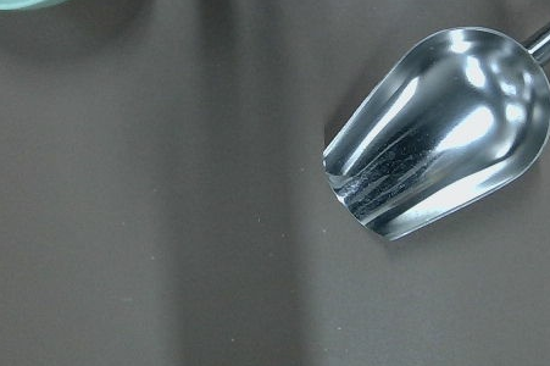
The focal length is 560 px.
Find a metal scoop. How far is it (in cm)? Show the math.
Location: (455, 123)
Edge pixels: (480, 27), (541, 149)
Size in the image = √((541 − 480)² + (149 − 27)²) = 136 px
Real size ≈ 7.8 cm
Depth = focal length × real size / size in the image = 560 × 7.8 / 136 = 32.1 cm
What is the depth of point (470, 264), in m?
0.362
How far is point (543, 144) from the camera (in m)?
0.320
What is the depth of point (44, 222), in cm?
37.5
